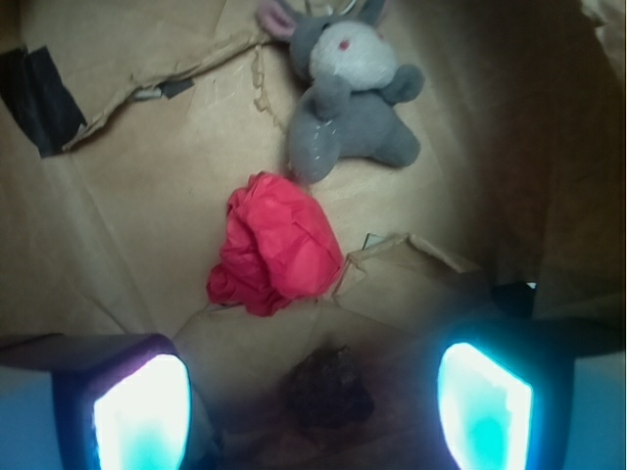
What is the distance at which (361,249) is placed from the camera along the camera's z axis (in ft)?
0.511

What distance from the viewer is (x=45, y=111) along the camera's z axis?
5.16 inches

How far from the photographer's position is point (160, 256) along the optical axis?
147mm

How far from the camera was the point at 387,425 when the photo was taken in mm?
145

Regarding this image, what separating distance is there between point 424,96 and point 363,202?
5.7cm

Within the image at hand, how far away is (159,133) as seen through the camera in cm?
14.1

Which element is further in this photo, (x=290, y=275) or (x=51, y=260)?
(x=51, y=260)

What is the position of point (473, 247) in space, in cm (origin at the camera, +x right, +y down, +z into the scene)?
(8.6, 0.4, 15.6)

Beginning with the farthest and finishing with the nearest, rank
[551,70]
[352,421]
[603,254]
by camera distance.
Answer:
1. [352,421]
2. [551,70]
3. [603,254]

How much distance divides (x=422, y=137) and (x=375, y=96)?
4.1 centimetres

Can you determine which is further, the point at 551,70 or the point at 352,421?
the point at 352,421

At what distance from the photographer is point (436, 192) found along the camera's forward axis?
0.508ft

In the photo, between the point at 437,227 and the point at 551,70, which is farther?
the point at 437,227

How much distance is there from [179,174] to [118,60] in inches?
2.19

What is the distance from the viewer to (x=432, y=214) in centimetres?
15.6

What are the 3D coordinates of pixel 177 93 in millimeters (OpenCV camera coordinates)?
(-53, -64, 139)

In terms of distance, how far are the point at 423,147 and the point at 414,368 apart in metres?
0.107

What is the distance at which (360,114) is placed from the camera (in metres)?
0.121

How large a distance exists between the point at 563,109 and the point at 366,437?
0.152 m

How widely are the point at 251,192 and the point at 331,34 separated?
0.200 ft

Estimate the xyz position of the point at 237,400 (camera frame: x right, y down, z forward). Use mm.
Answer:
(-29, 78, 154)

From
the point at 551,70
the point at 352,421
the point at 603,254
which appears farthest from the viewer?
the point at 352,421

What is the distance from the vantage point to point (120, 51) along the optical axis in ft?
0.436
